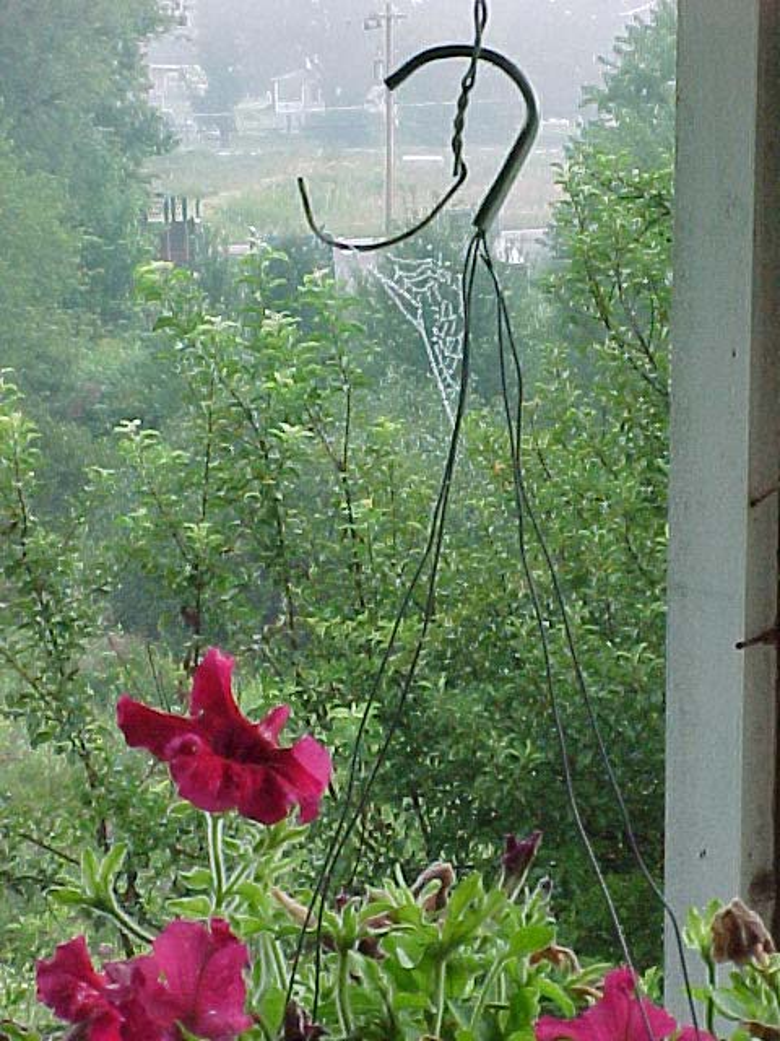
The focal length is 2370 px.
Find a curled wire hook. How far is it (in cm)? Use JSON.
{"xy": [462, 173], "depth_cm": 77.6}
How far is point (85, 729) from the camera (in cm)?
115.7
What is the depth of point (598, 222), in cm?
116.0
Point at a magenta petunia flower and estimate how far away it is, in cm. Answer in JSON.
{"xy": [229, 750], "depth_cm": 78.3}
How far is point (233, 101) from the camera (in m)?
1.132
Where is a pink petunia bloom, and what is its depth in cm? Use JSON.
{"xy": [153, 988], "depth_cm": 75.0}
